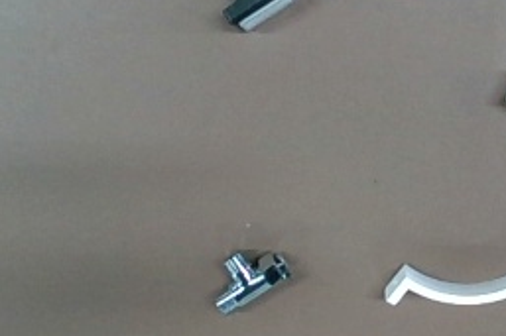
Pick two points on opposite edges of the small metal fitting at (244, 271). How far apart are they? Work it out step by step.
Real size ≈ 3.6 cm
Endpoints: (234, 253), (258, 296)
Apparent size = √((258 - 234)² + (296 - 253)²) = 49 px
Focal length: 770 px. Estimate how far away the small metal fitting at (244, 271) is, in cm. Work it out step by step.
Depth = focal length · real size / apparent size = 770 · 3.6 / 49 = 56.6 cm
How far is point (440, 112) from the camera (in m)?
0.547
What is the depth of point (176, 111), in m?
0.554
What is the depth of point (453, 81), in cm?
54.3
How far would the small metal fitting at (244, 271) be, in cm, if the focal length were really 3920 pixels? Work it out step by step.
Depth = focal length · real size / apparent size = 3920 · 3.6 / 49 = 288.0 cm
